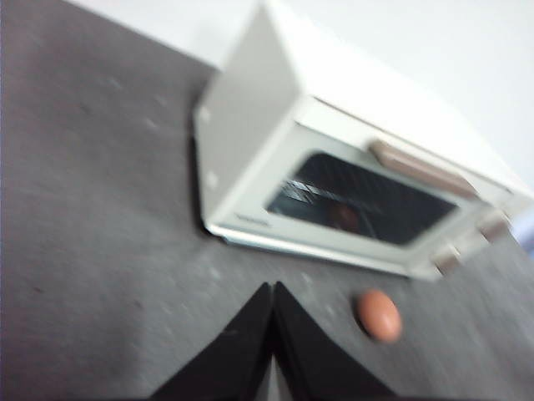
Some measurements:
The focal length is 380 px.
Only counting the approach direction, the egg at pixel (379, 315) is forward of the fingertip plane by 25.8 centimetres.
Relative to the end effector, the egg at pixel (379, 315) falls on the right.
